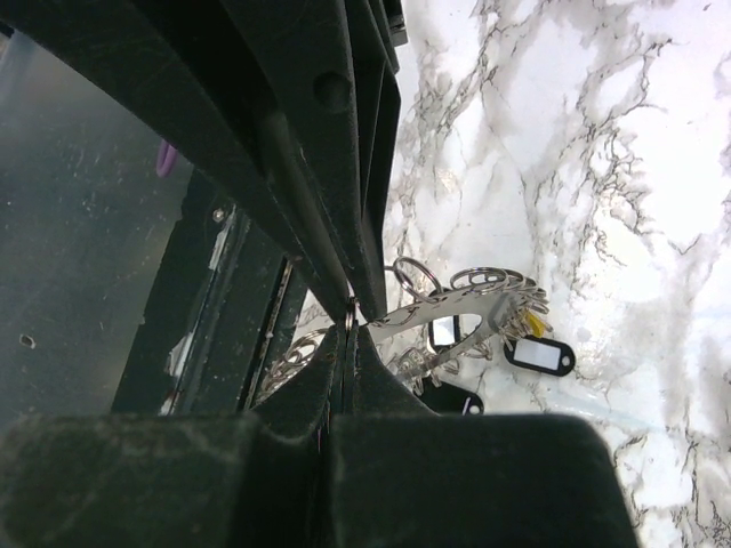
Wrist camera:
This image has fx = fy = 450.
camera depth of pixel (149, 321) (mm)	403
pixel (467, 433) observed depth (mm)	33
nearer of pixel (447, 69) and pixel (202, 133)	pixel (202, 133)
